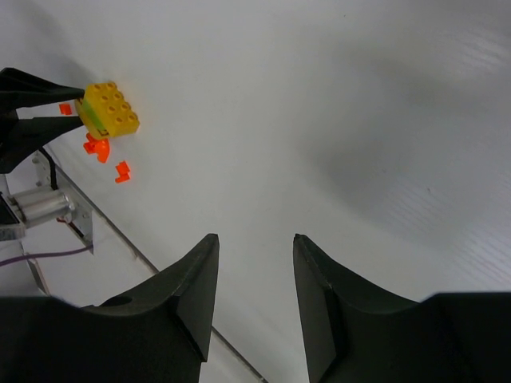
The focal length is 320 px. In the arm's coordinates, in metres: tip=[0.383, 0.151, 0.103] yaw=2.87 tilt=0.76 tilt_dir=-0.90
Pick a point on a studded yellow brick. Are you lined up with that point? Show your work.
Studded yellow brick: pixel (107, 115)
Where the gripper would land if lowered straight down: (351, 171)
Offset right in the picture ≈ -0.285 m
Offset up in the picture ≈ 0.013 m
Picture right, in the arm's axes = (cos(yaw), sin(yaw)) = (cos(2.87), sin(2.87)) = (-0.963, 0.268)
Picture up, in the arm's axes = (-sin(yaw), cos(yaw)) = (-0.268, -0.963)
Move = offset right × picture right + offset up × picture up = -0.285 × (-0.963, 0.268) + 0.013 × (-0.268, -0.963) = (0.271, -0.089) m
Target = tip + move = (0.383, 0.151) + (0.271, -0.089) = (0.654, 0.062) m
Distance to move = √(0.271² + (-0.089)²) = 0.285 m
Lined up (within 0.02 m)? 0.285 ≥ 0.02, so no
